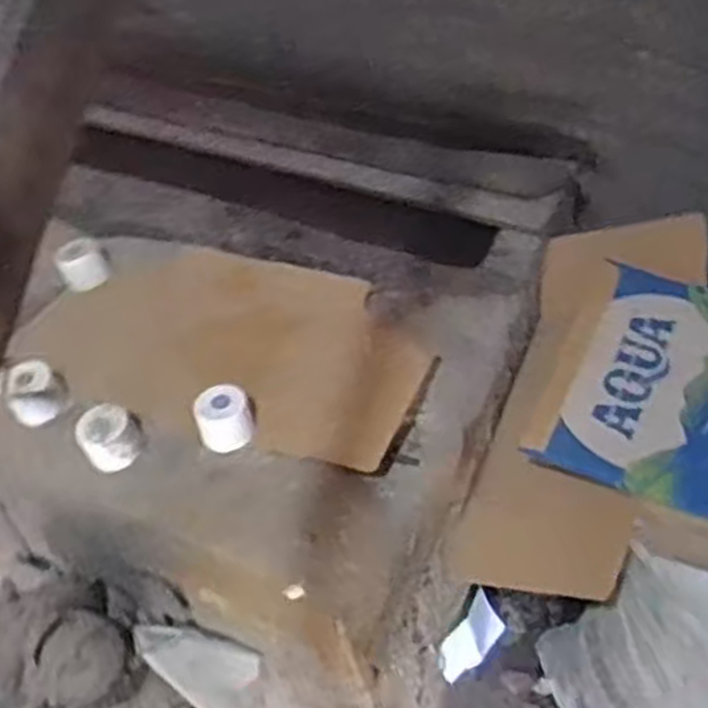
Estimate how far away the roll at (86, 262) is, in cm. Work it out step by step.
Endpoints: (71, 240), (94, 289)
Actual span ≈ 8.3 cm
Apparent span = √((94 − 71)² + (289 − 240)²) = 54 px
Focal length ≈ 910 px
Distance from the camera = focal length × actual span / apparent span = 910 × 8.3 / 54 = 139.9 cm
